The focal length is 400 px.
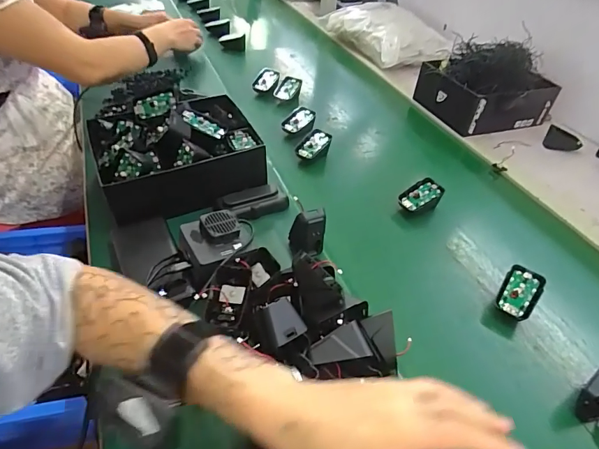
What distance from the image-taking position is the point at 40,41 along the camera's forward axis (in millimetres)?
738

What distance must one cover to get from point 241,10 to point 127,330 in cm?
177.5

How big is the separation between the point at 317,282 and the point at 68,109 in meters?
0.807

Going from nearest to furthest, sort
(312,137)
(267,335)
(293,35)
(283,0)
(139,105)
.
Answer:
(267,335) < (139,105) < (312,137) < (293,35) < (283,0)

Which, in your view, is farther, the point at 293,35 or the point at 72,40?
the point at 293,35

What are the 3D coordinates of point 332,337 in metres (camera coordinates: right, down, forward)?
(0.034, 0.117, 0.416)

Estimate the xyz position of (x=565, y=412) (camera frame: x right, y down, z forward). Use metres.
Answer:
(0.286, 0.202, 0.427)

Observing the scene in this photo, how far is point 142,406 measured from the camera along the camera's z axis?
0.930 feet

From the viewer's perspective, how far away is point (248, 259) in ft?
1.662

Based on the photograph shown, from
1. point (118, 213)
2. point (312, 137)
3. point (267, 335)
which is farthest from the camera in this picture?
point (312, 137)

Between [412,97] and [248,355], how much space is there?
0.816 meters

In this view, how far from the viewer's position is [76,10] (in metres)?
1.046

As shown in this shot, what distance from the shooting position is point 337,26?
1228mm

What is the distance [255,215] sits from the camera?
611mm

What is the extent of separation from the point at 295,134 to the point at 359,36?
1.708 ft

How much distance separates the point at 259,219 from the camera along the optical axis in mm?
605

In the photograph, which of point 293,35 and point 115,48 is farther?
point 293,35

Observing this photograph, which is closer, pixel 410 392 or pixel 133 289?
pixel 410 392

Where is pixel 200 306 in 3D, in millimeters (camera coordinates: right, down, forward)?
(-110, 91, 452)

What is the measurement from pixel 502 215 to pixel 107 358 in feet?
2.267

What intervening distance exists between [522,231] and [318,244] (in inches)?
15.81

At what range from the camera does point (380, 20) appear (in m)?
1.107

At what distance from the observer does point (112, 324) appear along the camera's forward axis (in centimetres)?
31.4
